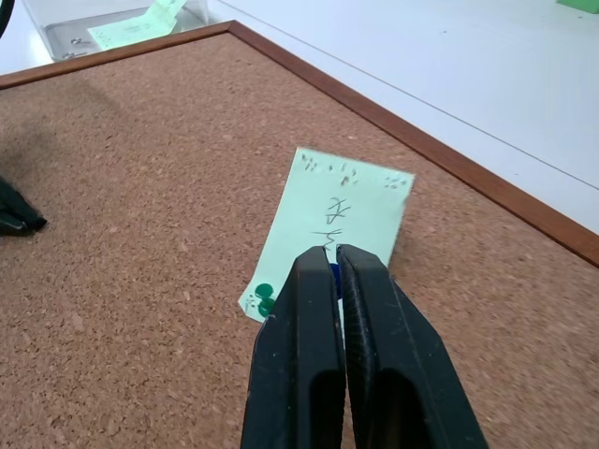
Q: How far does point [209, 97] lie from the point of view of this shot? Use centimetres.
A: 25cm
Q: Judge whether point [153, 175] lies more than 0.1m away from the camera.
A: yes
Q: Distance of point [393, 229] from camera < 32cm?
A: yes
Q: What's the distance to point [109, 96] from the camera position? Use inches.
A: 10in
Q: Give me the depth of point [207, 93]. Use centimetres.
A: 26cm
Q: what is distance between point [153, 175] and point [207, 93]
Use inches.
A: 4in
